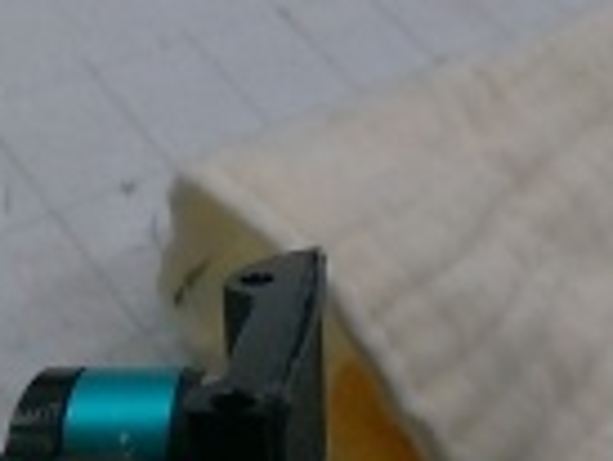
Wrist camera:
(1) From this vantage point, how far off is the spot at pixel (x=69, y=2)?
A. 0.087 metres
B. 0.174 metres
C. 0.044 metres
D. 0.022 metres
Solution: B
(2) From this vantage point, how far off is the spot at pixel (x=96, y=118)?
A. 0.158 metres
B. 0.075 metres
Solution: A
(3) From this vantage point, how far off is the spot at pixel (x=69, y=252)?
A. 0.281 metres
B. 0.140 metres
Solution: B
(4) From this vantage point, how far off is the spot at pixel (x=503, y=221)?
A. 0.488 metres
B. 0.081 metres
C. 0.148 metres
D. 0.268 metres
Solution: C
